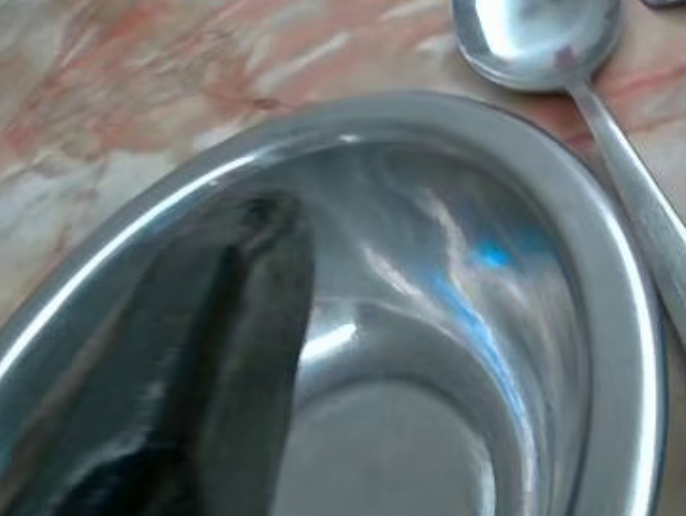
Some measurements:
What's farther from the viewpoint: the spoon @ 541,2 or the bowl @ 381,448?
That's the spoon.
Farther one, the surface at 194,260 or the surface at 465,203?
The surface at 465,203 is further away.
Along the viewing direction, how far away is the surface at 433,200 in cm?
It's about 14.1 cm away.
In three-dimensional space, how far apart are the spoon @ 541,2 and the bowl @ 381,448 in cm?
Close to 10.4 cm.
